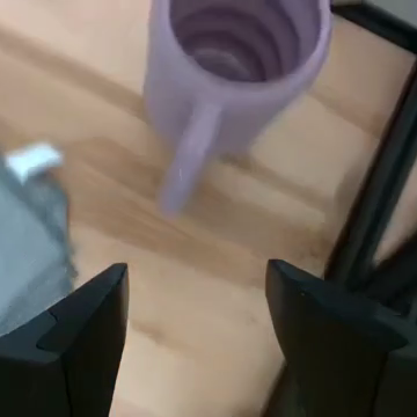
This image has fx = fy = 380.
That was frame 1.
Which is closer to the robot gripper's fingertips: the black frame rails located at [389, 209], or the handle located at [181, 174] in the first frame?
The handle.
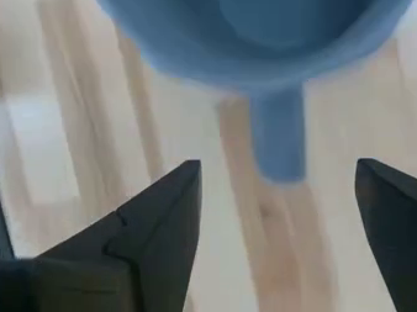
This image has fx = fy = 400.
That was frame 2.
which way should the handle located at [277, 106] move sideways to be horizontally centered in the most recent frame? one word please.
Left.
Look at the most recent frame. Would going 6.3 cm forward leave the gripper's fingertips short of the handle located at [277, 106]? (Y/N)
Y.
